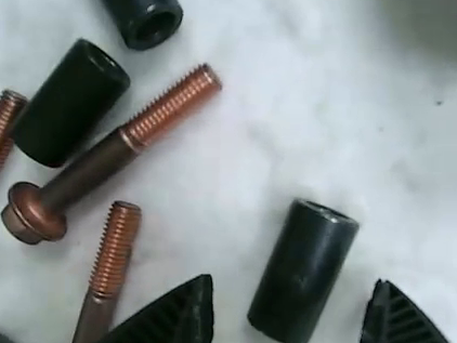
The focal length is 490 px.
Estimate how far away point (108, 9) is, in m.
0.13
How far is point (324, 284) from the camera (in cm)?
11.9
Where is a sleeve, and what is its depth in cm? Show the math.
Location: (70, 101)
Edges: (30, 157), (108, 55)
Size in the image = √((108 − 30)² + (157 − 55)²) = 128 px
Physical size ≈ 3.5 cm
Distance = focal length × physical size / size in the image = 490 × 3.5 / 128 = 13.4 cm
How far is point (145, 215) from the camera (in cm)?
14.2
